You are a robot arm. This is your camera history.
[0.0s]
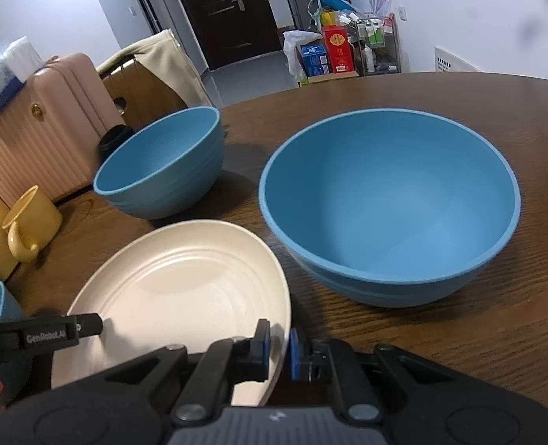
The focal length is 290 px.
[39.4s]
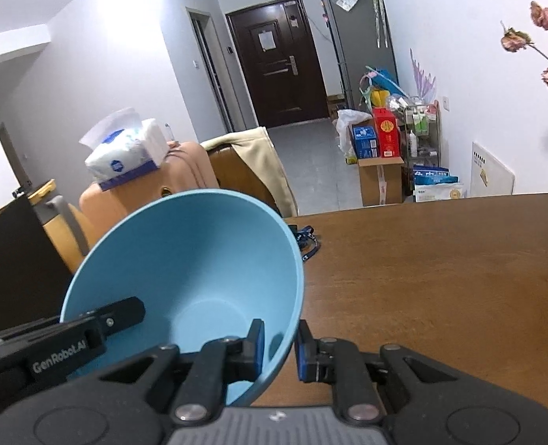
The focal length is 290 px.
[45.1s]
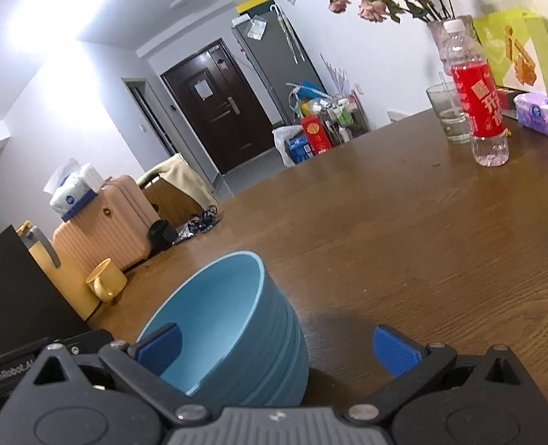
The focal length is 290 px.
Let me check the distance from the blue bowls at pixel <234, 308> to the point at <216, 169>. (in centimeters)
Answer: 515.6cm
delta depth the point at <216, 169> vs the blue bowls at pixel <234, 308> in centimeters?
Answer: 495.0cm
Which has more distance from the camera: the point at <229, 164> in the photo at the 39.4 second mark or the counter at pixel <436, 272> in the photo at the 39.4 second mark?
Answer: The point at <229, 164> in the photo at the 39.4 second mark
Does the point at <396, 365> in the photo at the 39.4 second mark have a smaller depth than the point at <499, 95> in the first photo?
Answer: Yes
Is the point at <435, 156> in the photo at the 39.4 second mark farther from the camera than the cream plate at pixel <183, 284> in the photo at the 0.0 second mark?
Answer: Yes
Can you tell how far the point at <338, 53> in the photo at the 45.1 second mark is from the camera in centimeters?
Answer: 181.4cm
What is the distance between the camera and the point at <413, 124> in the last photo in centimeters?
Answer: 65.7cm
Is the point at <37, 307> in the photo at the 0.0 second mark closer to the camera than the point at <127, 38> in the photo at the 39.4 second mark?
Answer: Yes
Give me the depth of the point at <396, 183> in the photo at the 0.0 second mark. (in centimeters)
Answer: 21.2cm
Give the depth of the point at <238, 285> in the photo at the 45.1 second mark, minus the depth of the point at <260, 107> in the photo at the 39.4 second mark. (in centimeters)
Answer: -446.4cm
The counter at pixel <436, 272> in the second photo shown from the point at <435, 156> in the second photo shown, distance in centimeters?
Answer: 179.5cm
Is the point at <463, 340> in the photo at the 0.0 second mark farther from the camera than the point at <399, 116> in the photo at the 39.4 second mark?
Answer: No
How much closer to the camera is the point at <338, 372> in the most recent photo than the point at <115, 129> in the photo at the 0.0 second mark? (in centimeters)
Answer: 19.8cm
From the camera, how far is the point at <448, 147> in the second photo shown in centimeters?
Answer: 165.8cm
